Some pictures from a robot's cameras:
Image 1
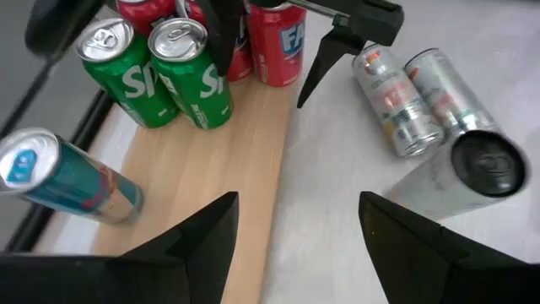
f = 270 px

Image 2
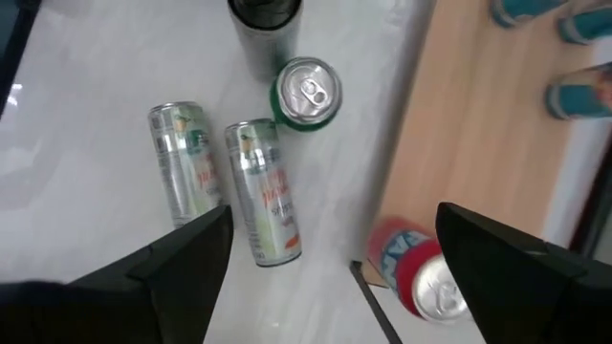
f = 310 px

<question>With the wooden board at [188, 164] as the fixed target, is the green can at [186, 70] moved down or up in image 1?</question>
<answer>down</answer>
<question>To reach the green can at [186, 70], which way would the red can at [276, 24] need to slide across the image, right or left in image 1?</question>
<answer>left</answer>
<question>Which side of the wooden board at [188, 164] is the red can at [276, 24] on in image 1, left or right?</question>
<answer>right</answer>
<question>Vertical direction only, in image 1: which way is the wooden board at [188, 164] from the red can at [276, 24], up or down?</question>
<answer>down</answer>
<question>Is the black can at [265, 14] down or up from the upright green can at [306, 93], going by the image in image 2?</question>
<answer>up</answer>
